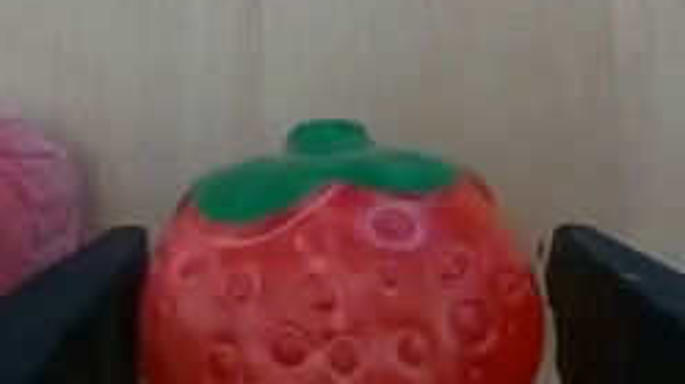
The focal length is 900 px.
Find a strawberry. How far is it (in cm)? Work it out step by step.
Location: (341, 305)
Edge pixels: (142, 363), (537, 363)
Size in the image = 537 - 142 = 395 px
Real size ≈ 4.0 cm
Distance from the camera = focal length · real size / size in the image = 900 · 4.0 / 395 = 9.1 cm
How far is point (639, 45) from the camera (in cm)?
12.3
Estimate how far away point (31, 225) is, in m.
0.111
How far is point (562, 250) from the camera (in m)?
0.101
